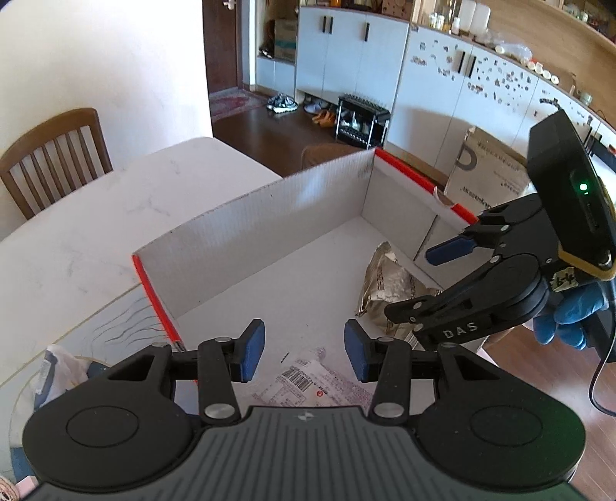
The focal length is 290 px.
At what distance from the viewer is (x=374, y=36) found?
1.47m

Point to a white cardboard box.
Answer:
(250, 239)

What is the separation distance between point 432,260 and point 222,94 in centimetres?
304.1

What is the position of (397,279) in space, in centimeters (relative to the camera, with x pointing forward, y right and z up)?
(27.8, 9.3, -2.2)

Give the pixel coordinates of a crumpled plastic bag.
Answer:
(58, 366)

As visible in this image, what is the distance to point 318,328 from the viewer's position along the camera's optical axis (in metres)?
0.28

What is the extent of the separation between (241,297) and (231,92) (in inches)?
118.99

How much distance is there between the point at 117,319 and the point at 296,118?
2391 millimetres

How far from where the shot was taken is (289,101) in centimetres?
234.1

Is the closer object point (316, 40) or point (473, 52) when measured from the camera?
point (473, 52)

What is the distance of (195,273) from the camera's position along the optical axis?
25.7 centimetres

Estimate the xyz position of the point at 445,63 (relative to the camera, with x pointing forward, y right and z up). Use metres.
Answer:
(1.255, 0.818, 1.126)

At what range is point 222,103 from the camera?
7.944 feet

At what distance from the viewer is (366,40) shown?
1526 millimetres

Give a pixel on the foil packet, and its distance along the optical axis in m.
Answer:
(388, 285), 0.270 m

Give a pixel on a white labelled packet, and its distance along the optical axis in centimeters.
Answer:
(319,382), 20.4 centimeters

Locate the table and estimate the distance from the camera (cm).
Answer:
[77, 231], 34.6 cm

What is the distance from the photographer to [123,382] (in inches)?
2.46

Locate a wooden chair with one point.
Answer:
(54,154)

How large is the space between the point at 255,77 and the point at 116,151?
2.22 meters

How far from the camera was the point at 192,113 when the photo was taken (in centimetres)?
108.7

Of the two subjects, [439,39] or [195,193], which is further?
[439,39]

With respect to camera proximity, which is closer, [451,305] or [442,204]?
[451,305]
